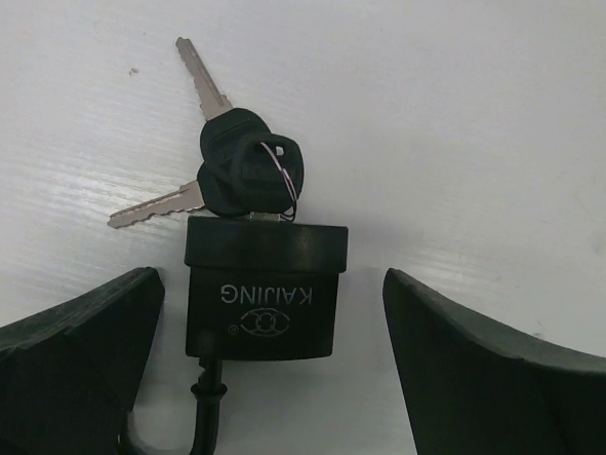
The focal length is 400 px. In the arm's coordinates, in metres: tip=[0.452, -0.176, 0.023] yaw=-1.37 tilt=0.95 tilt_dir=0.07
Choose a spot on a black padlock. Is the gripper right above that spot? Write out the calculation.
Black padlock: at (265, 276)
Going straight down, the gripper lands at: (270, 273)
Offset right in the image ≈ -0.004 m
Offset up in the image ≈ 0.001 m
Image right, in the arm's axes = (cos(yaw), sin(yaw)) = (cos(-1.37), sin(-1.37)) = (0.199, -0.980)
Image up, in the arm's axes = (-sin(yaw), cos(yaw)) = (0.980, 0.199)
Move = offset right × image right + offset up × image up = -0.004 × (0.199, -0.980) + 0.001 × (0.980, 0.199) = (0.000, 0.004) m
Goal = tip + move = (0.452, -0.176) + (0.000, 0.004) = (0.452, -0.172) m
Distance to move = √(0.000² + 0.004²) = 0.004 m
Lined up (within 0.02 m)? 0.004 < 0.02, so yes
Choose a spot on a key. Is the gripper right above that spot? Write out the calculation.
Key: at (186, 199)
Going straight down, the gripper lands at: (270, 273)
Offset right in the image ≈ -0.032 m
Offset up in the image ≈ 0.028 m
Image right, in the arm's axes = (cos(yaw), sin(yaw)) = (cos(-1.37), sin(-1.37)) = (0.199, -0.980)
Image up, in the arm's axes = (-sin(yaw), cos(yaw)) = (0.980, 0.199)
Move = offset right × image right + offset up × image up = -0.032 × (0.199, -0.980) + 0.028 × (0.980, 0.199) = (0.021, 0.037) m
Goal = tip + move = (0.452, -0.176) + (0.021, 0.037) = (0.473, -0.139) m
Distance to move = √(0.021² + 0.037²) = 0.043 m
Lined up (within 0.02 m)? 0.043 ≥ 0.02, so no
